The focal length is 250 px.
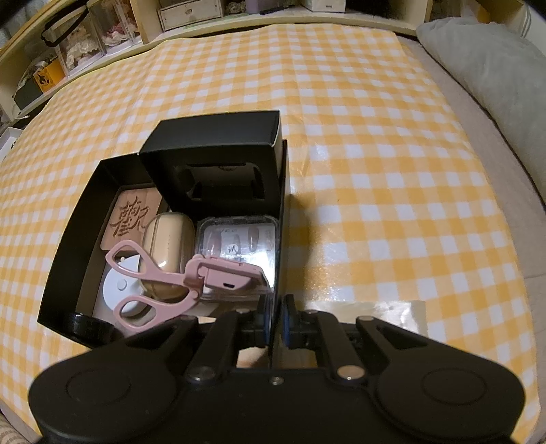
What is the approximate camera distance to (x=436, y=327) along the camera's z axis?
0.172 m

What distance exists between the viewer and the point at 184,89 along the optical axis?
1.137 feet

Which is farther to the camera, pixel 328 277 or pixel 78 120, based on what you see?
pixel 78 120

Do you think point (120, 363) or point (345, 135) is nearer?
point (120, 363)

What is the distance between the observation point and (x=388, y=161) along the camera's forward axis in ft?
0.831

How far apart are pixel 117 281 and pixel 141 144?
0.204 meters

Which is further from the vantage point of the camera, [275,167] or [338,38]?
[338,38]

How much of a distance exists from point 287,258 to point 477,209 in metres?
0.222

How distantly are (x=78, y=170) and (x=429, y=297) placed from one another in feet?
1.565

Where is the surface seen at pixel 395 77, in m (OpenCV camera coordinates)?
(0.197, -0.266, 0.332)

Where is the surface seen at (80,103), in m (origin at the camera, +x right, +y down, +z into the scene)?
(-0.441, -0.293, 0.374)

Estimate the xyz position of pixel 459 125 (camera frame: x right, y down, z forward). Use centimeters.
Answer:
(27.4, -16.8, 28.5)

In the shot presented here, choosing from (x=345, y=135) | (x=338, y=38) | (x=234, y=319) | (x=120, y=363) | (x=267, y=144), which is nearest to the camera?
(x=120, y=363)

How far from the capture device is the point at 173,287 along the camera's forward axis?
176 mm

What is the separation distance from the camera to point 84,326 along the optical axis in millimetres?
145

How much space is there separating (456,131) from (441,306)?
26.0 cm

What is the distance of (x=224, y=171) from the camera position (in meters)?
0.194

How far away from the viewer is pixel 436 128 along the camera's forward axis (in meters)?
0.278

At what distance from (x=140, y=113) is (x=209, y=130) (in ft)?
0.898

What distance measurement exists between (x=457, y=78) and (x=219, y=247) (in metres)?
0.522

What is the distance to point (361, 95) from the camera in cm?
30.8

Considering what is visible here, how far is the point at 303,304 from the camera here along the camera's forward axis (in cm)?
19.2

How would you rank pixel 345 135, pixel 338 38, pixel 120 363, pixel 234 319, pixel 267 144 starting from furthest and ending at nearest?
1. pixel 338 38
2. pixel 345 135
3. pixel 267 144
4. pixel 234 319
5. pixel 120 363
